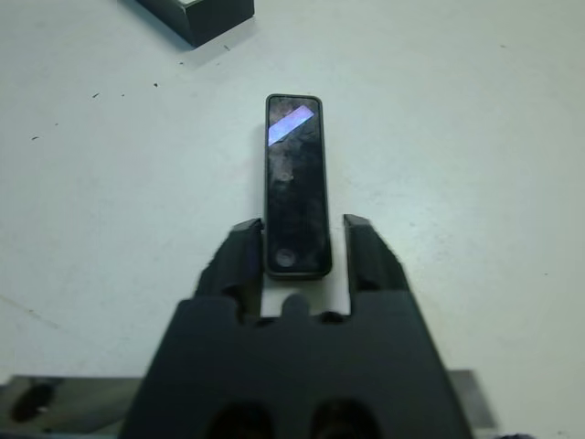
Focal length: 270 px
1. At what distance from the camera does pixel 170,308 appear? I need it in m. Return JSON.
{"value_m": 0.110}
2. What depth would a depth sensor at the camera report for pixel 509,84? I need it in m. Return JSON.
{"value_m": 0.172}
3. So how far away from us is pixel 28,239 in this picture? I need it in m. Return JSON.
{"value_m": 0.114}
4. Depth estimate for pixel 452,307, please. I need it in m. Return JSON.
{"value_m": 0.121}
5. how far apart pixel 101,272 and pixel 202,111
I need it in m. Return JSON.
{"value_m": 0.092}
